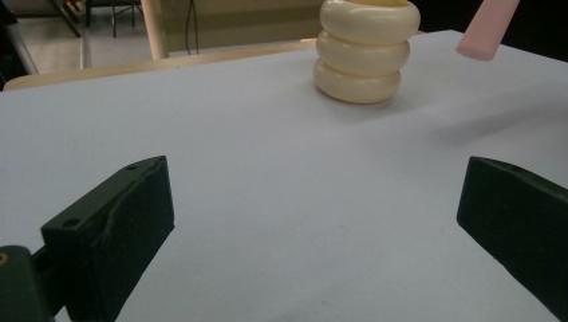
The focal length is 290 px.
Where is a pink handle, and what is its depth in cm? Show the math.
Pixel: (481, 38)
Endpoints: (474, 19), (504, 34)
Span in the image = √((504 − 474)² + (34 − 19)²) = 34 px
True span ≈ 2.7 cm
Depth = focal length × true span / span in the image = 290 × 2.7 / 34 = 23.0 cm
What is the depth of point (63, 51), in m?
2.333
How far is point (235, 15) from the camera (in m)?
1.437
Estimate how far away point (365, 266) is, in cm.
17.0
